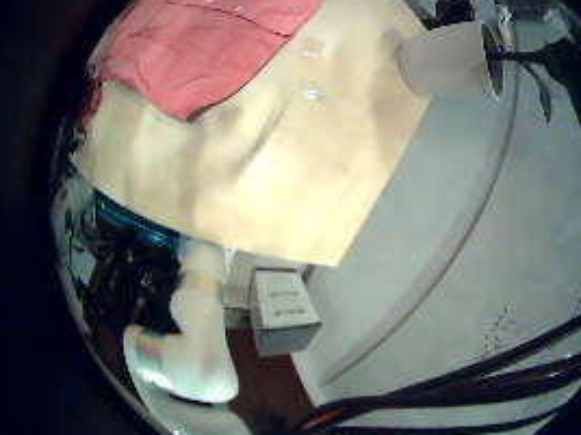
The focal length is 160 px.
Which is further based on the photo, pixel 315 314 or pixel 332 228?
pixel 315 314

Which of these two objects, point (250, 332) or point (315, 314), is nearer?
point (315, 314)

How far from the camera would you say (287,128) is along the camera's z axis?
0.891 feet

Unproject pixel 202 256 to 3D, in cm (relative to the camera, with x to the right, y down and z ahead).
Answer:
(-17.4, 7.6, 31.2)

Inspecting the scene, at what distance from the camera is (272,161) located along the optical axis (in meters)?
0.296

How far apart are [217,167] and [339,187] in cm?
24.9

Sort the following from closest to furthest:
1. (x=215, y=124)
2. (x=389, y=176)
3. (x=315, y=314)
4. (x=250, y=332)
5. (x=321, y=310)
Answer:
1. (x=215, y=124)
2. (x=389, y=176)
3. (x=315, y=314)
4. (x=321, y=310)
5. (x=250, y=332)

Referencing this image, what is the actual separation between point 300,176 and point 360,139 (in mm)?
156

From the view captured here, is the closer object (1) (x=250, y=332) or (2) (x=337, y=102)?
(2) (x=337, y=102)

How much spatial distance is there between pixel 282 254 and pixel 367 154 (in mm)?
310

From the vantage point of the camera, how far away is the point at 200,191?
0.296m

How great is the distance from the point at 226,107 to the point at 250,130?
0.193 feet

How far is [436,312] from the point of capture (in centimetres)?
44.6

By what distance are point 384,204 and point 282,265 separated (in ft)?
3.094

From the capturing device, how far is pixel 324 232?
15.70 inches

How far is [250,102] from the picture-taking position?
0.241 meters

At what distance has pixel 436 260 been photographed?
0.507 m

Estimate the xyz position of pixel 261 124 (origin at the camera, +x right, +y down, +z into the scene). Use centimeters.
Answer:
(-5.9, -15.7, 26.1)

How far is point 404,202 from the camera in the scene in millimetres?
710

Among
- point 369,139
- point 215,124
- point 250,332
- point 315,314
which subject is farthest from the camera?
point 250,332

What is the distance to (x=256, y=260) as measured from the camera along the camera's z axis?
1.302 m

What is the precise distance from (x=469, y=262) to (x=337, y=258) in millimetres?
553

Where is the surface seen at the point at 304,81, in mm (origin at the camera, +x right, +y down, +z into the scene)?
(8, -240, 233)
